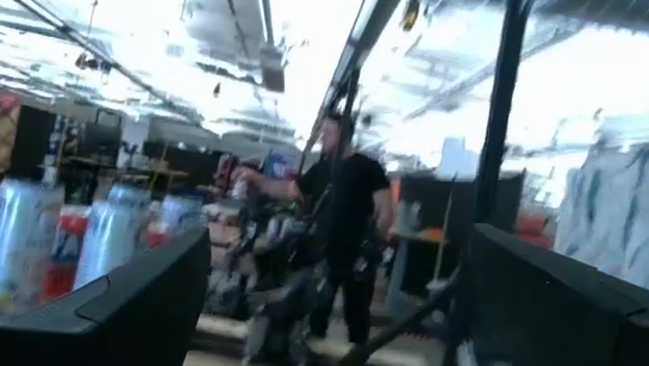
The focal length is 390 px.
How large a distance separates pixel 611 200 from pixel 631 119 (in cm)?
202.0

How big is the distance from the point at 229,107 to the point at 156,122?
87.2 centimetres

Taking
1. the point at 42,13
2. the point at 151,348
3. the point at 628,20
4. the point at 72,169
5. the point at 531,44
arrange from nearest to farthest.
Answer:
1. the point at 151,348
2. the point at 628,20
3. the point at 531,44
4. the point at 42,13
5. the point at 72,169

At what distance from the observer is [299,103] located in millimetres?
4489

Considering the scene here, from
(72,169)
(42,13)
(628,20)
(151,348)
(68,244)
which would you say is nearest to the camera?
(151,348)

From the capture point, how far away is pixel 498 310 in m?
0.094

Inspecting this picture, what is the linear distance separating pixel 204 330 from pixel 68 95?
179.69 inches

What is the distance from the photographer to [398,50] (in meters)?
3.441

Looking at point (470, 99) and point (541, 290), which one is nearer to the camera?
point (541, 290)

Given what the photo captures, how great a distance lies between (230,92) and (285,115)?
0.697 metres

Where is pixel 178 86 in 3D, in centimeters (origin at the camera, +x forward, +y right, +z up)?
(445.9, -173.5, 114.2)

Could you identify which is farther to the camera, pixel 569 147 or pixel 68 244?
pixel 569 147

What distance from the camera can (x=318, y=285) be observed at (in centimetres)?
62.4

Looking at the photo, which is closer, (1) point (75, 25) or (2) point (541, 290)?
(2) point (541, 290)

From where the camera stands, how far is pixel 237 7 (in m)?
3.234

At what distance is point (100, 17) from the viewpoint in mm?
3721

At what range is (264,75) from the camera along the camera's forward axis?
13.388 feet

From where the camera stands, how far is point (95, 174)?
13.534 feet

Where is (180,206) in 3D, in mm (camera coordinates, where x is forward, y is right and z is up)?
(592, -225, -37)

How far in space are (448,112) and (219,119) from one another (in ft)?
8.746

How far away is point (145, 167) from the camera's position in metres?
4.395

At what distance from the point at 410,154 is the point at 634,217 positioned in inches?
106.84

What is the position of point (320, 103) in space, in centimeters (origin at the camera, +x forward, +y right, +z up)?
(443.0, -4.7, 91.7)
